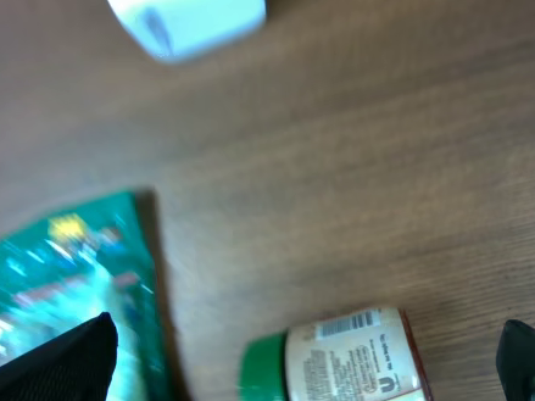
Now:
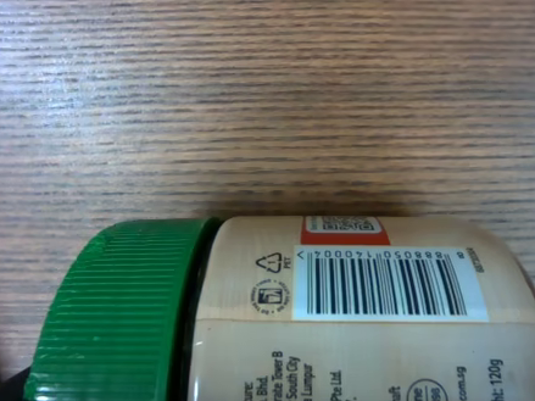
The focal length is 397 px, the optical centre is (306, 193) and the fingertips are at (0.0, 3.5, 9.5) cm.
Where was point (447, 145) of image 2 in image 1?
[400, 281]
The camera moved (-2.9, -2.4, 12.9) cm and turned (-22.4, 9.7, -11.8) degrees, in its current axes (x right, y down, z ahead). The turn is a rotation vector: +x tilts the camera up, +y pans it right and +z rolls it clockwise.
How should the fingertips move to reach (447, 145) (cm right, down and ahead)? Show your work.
Match in image 1: (400, 281)
Lens distortion: small
With the camera's turn undone = (400, 281) rotated by (22.4, -9.7, 11.8) degrees = (327, 134)
Shift in x = 327 - 447 = -120 px
Pixels from centre = 327 - 306 = 21 px
Depth = (focal length * move right - pixels from centre * move ahead) / shift = (397 * (-2.9) - 21 * 12.9) / (-120) = (-1151.3 - 270.9) / (-120) = -1422.2 / (-120) = 11.9 cm
Right of the camera = (x - centre x) * depth / focal length = (447 - 306) * 11.9 / 397 = 4.2 cm
Down from the camera = (y - centre y) * depth / focal length = (145 - 193) * 11.9 / 397 = -1.4 cm
From the fingertips = (right, down, depth) - fingertips = (4.2, -1.4, 11.9) - (0.0, 3.5, 9.5) = (4.2, -4.9, 2.4) cm
Would closing now pinch that exact spot? no
